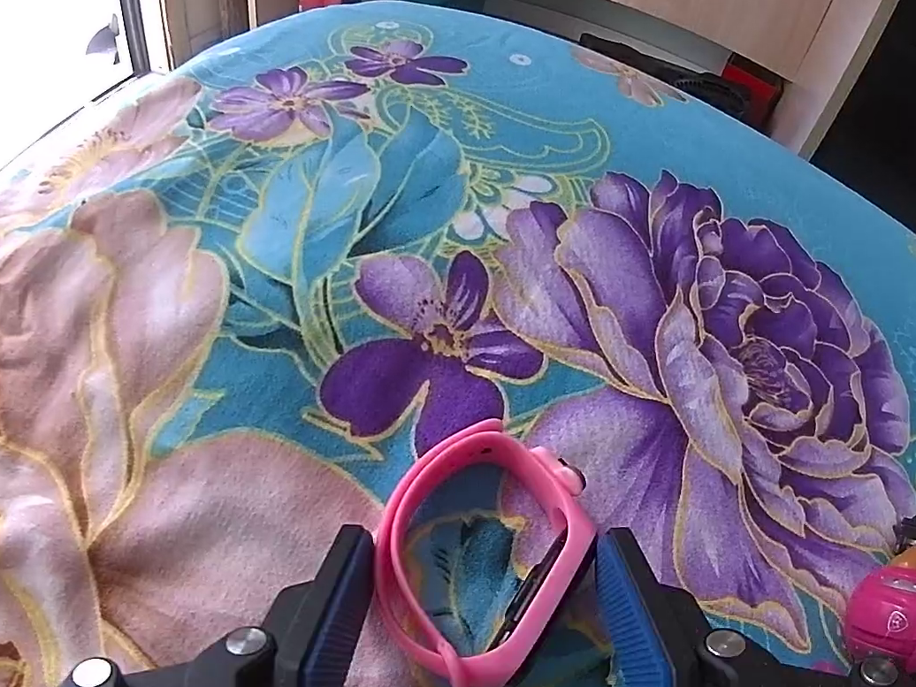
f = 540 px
| the pink smartwatch - width | 5 cm |
| lens-to-pink smartwatch distance | 14 cm |
| the flowered cloth camera depth | 18 cm |
